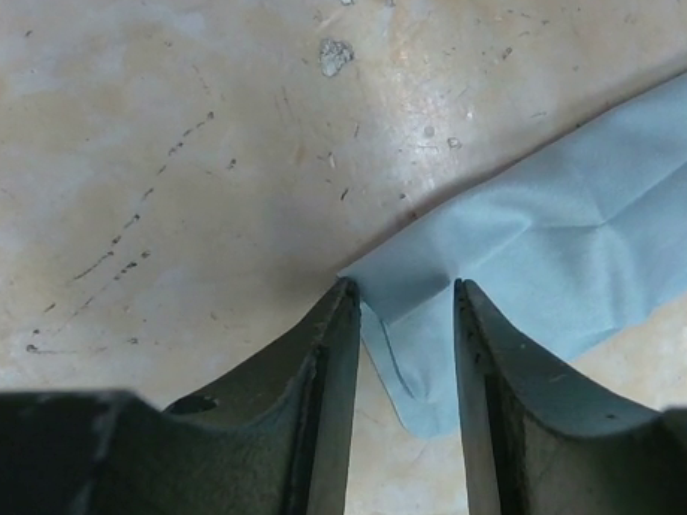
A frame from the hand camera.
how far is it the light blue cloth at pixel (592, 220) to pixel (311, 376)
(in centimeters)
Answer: Approx. 10.4 centimeters
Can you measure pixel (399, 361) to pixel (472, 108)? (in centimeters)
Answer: Approx. 7.3 centimeters
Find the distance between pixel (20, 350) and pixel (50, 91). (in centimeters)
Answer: Approx. 5.8 centimeters
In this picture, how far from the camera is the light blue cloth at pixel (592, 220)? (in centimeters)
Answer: Approx. 15.7 centimeters
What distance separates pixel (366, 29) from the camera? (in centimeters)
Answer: Approx. 14.2 centimeters
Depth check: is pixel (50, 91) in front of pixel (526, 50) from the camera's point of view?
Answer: Yes
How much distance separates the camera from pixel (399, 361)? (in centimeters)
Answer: Approx. 16.4 centimeters
